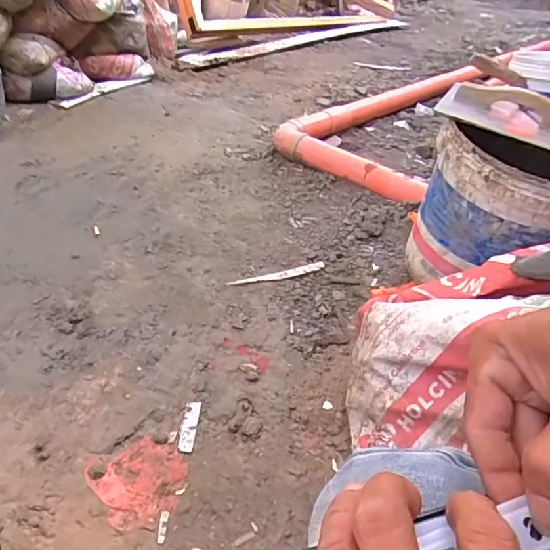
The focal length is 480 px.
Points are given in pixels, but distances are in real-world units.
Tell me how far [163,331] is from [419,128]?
1.385 metres

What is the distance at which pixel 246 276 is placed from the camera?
3.396 feet

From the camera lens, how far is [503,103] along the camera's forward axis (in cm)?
82.5

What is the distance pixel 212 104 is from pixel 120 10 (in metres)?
0.556

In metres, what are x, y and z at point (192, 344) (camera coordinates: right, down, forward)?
(-0.150, 0.127, 0.874)

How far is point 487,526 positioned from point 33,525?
1.870ft

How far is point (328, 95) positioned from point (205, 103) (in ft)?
2.002

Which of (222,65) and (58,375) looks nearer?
(58,375)

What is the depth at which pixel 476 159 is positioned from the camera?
0.755m

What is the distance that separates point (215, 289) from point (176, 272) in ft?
0.326

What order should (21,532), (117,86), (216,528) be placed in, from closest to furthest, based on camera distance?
(21,532) < (216,528) < (117,86)

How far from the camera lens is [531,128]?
0.808 m

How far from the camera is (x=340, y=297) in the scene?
996 millimetres

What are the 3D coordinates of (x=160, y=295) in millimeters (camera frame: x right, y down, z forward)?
(-233, 42, 975)

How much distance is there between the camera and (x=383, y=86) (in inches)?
96.00

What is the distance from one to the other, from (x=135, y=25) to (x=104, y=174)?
1.078 metres

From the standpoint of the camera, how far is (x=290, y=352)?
0.876 meters

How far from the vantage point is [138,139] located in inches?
62.61

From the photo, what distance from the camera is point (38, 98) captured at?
176.7 centimetres

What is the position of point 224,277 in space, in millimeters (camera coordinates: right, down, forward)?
(-108, 6, 1030)

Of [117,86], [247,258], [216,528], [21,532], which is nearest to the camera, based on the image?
[21,532]

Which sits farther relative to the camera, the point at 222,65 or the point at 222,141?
the point at 222,65

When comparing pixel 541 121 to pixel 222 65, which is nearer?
pixel 541 121
